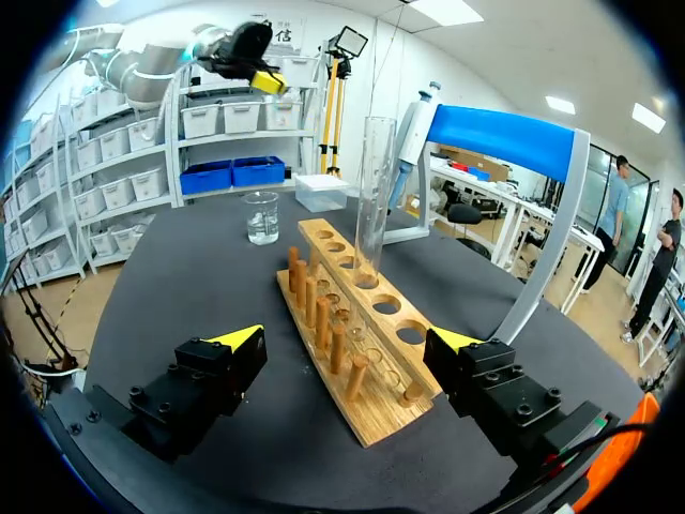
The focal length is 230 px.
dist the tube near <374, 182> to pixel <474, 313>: 9.6 inches
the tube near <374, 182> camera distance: 5.7 inches
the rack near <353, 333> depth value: 8.4 inches
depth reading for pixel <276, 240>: 16.1 inches
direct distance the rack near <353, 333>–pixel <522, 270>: 99.7 inches
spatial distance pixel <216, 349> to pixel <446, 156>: 101.1 inches
